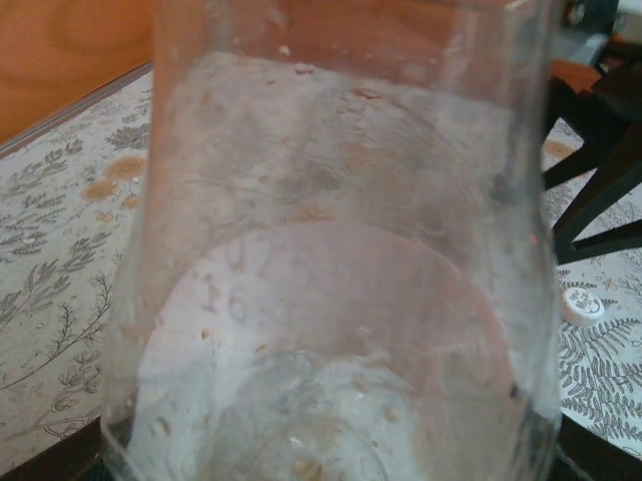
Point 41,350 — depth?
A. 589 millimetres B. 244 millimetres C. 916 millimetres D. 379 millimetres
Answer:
B.
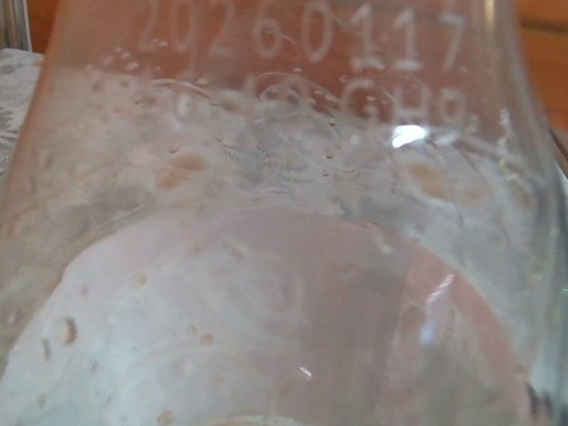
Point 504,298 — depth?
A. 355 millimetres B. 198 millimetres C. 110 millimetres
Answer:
A.
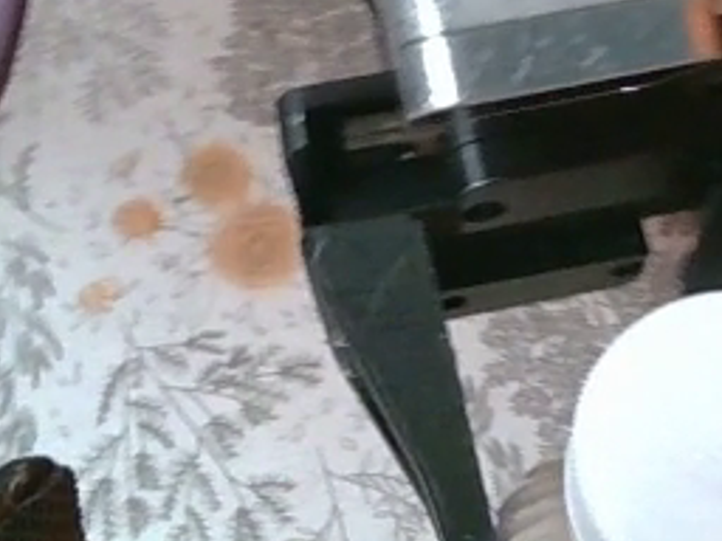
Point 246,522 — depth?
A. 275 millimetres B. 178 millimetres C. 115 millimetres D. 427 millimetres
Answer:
D.
